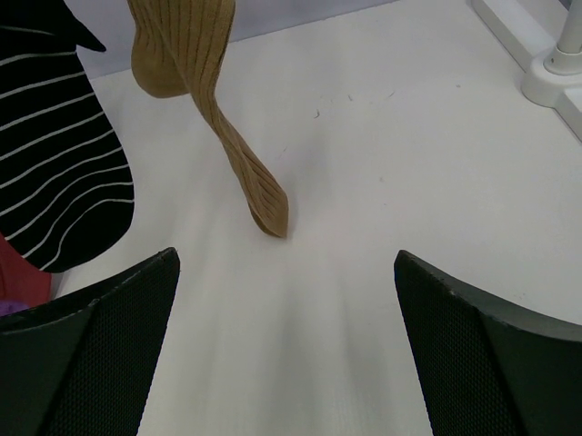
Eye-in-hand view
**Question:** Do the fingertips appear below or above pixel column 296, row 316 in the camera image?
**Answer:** Above

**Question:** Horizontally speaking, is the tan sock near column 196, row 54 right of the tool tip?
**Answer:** Nope

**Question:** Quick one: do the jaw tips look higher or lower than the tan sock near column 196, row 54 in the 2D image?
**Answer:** Lower

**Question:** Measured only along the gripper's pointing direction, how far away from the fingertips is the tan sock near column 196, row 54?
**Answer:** 92 mm

